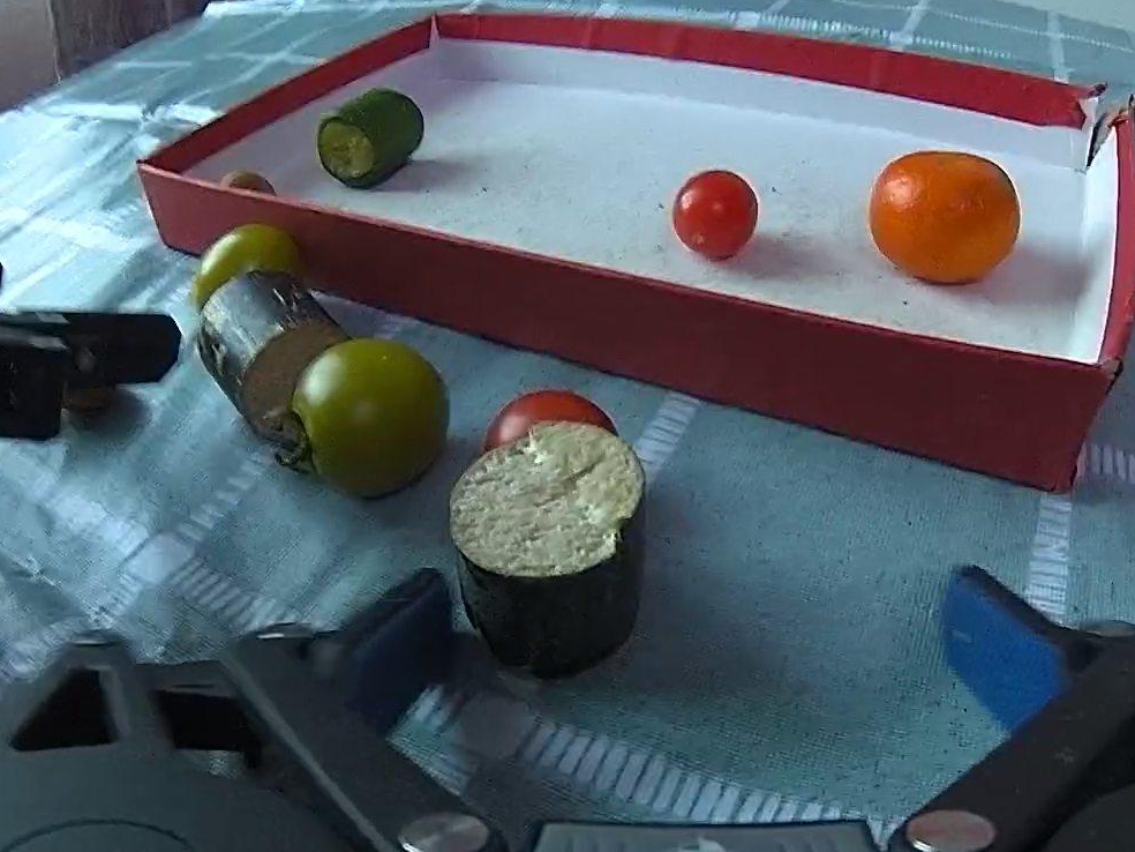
Input: If the camera moved only as far as the green tomato at <371, 404> is away, would it still fall short of the red tomato at <718, 207>? Answer in JSON.
Output: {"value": "yes"}
Input: If this image loads line by line from the top down, which of the orange at <941, 211> or the green tomato at <371, 404> appears on screen first? Answer in JSON.
Output: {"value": "the orange"}
Input: Where would the orange at <941, 211> land, bottom or top, once the image is given a quarter-turn counterclockwise? Answer in JSON.
Output: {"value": "top"}
Input: Making a collage where they overlap and the real depth order is kept, which of the green tomato at <371, 404> or the red tomato at <718, 207> goes behind? Answer in JSON.
Output: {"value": "the red tomato"}
